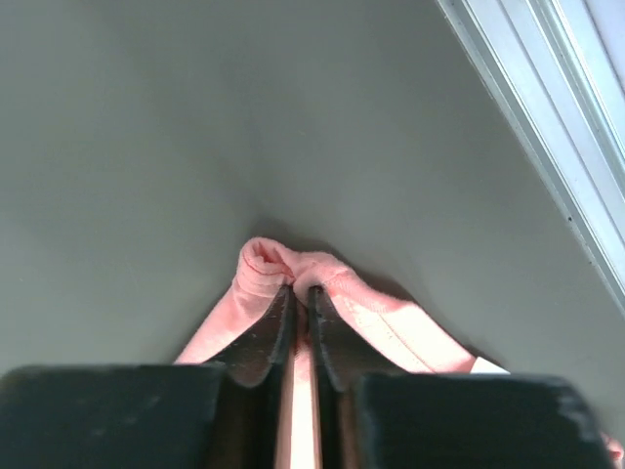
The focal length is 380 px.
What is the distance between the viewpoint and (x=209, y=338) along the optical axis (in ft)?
0.49

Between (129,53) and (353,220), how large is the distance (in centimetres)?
8.9

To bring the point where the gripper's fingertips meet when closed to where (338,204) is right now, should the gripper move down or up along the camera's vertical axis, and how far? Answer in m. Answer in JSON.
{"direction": "up", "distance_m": 0.032}

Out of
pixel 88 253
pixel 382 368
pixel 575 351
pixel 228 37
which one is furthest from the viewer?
pixel 575 351

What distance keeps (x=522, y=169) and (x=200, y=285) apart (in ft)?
0.41

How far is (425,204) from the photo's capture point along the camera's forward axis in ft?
0.45

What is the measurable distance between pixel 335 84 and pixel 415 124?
0.097 ft

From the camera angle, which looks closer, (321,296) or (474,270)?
(321,296)

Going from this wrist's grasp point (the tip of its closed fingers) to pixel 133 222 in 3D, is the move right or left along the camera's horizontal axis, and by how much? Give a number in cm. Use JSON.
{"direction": "left", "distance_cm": 6.0}

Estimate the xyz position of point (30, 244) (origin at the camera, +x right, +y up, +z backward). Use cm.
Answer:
(-10.3, -0.3, -13.9)

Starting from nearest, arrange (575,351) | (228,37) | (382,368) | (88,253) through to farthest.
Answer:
(382,368) < (228,37) < (88,253) < (575,351)

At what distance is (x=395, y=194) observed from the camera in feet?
0.45

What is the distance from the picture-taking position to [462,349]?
163 millimetres

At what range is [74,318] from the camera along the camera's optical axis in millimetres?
153

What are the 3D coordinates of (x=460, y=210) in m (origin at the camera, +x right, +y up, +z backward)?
(0.054, 0.010, -0.140)

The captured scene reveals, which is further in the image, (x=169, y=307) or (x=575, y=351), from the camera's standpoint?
(x=575, y=351)

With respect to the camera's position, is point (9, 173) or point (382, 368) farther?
point (9, 173)

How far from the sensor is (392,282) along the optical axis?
152mm

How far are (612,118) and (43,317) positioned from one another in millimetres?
244

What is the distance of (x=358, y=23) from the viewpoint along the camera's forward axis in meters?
0.11

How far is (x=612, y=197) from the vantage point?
6.61 inches

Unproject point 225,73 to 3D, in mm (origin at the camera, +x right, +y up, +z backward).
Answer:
(-27, 50, -116)

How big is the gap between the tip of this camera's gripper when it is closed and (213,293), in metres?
0.04

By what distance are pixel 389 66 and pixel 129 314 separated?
0.13 m

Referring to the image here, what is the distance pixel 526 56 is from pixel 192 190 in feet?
0.42

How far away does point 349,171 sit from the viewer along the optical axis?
0.13 meters

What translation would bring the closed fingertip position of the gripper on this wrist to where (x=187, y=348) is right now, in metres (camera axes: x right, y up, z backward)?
(-0.048, -0.025, -0.007)
